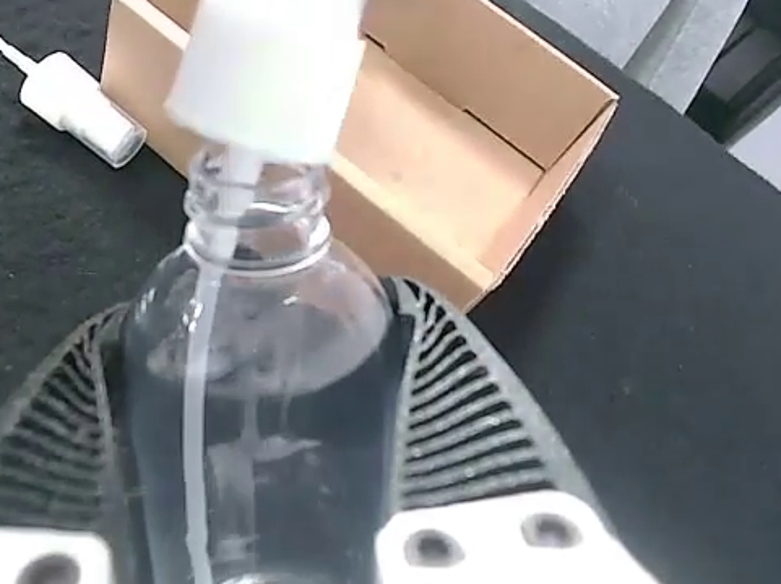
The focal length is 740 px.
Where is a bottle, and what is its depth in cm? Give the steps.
Location: (296, 373)
Edge pixels: (127, 365), (403, 365)
Size in the image = 403 - 127 = 276 px
Physical size ≈ 4.1 cm
Distance from the camera = focal length × physical size / size in the image = 740 × 4.1 / 276 = 11.0 cm
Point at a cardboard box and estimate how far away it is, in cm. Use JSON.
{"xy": [473, 124], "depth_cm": 33.9}
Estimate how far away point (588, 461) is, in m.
0.243
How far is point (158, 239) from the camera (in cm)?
24.2
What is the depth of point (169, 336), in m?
0.105
